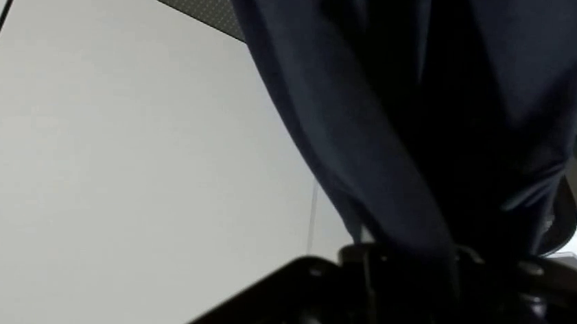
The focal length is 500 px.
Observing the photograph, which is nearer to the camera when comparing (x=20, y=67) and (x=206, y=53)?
(x=20, y=67)

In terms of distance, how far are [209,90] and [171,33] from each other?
0.804 ft

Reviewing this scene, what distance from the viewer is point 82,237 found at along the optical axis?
5.022ft

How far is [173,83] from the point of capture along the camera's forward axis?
1869 millimetres

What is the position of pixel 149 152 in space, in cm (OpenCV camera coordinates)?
(-47.7, -3.1, 174.5)

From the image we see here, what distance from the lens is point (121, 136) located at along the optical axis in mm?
1694

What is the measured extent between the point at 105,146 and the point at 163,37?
48.8cm

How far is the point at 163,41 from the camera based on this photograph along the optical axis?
1882 mm

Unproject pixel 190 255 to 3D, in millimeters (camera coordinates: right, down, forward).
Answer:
(-340, 327, 1741)

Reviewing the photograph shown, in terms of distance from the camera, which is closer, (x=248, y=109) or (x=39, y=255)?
(x=39, y=255)

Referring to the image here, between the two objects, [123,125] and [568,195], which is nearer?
[568,195]

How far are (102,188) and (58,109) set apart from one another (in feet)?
0.892

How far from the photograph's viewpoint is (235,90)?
80.50 inches

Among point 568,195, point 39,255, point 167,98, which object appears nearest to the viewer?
point 568,195

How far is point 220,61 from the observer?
202.7 centimetres

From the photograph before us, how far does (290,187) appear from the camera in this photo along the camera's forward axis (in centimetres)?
210.5

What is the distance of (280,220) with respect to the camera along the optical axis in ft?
6.671

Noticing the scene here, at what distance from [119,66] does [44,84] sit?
261mm

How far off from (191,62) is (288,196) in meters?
0.655

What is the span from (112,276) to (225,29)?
100.4 centimetres

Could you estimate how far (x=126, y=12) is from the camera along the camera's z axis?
5.930 feet

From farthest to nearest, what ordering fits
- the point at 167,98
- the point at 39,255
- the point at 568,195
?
the point at 167,98
the point at 39,255
the point at 568,195

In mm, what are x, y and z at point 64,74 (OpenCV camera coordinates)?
(-703, -274, 1622)
